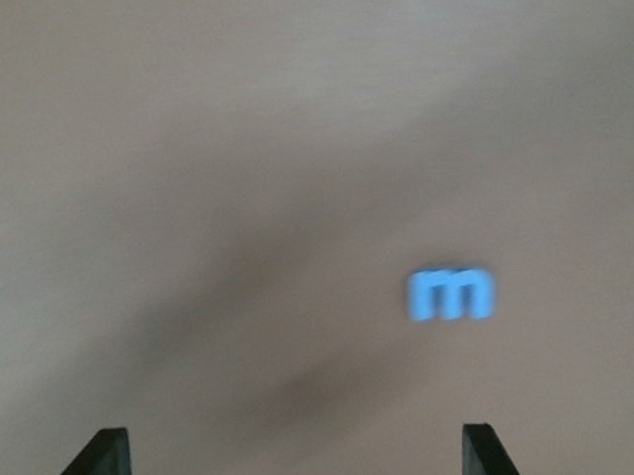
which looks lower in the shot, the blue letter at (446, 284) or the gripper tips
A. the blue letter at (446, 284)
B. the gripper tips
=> B
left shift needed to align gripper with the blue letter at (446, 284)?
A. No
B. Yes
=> A
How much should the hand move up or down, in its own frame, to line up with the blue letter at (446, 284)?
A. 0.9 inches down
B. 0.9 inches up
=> B
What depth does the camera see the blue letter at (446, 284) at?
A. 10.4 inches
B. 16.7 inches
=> A
